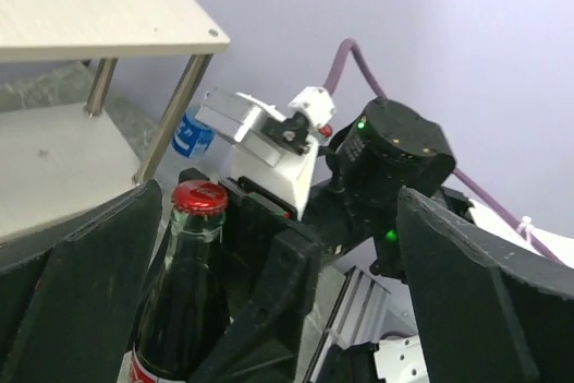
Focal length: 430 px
Given a maximum fingertip travel of 25 cm, is the bottle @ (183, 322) out of reach of the gripper? Return a boolean.
false

If the gripper's fingertips can travel only 21 cm, is the red cap @ (195, 196) out of reach? Return a boolean.
false

